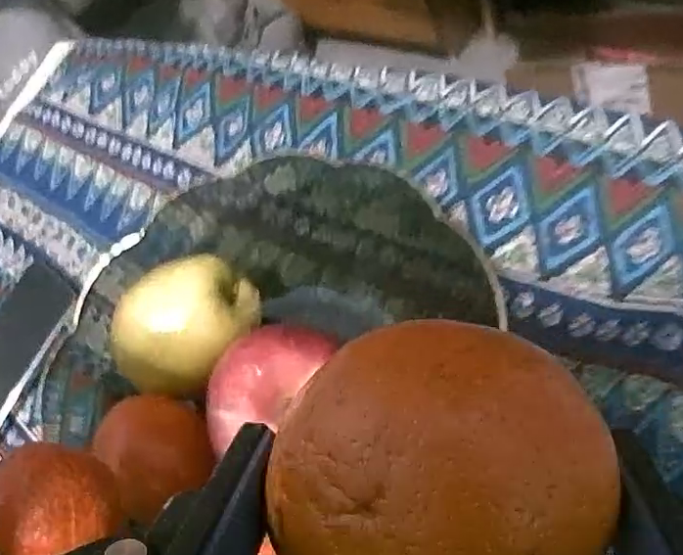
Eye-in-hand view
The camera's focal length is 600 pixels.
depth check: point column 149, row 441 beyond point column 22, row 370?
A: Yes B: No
B: No
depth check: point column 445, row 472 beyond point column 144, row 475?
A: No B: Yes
A: No
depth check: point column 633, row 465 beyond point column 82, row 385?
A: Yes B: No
B: No
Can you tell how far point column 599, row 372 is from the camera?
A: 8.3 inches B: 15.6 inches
A: 8.3 inches
